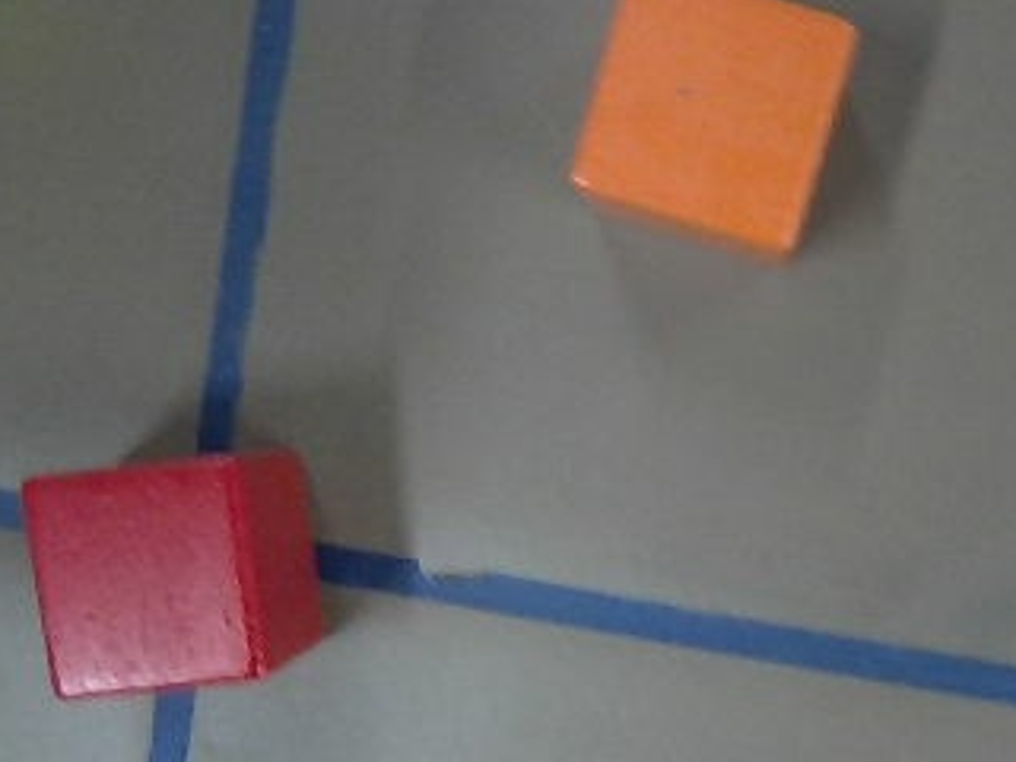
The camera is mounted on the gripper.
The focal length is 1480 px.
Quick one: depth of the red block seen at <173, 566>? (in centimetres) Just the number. 32.2
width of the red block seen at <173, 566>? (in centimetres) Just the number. 6.3
